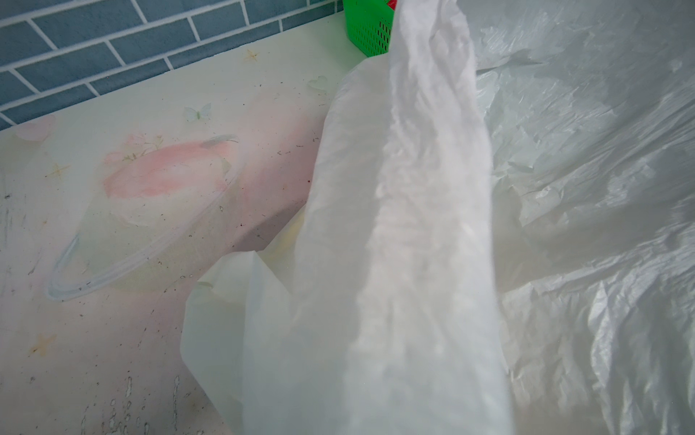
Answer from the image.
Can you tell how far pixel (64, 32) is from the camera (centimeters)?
33.3
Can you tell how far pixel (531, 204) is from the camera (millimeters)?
158
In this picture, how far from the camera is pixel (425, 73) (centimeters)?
7.0
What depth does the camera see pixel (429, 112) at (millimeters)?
63
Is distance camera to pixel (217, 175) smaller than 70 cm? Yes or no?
Yes
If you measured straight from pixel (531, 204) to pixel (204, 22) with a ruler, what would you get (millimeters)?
536
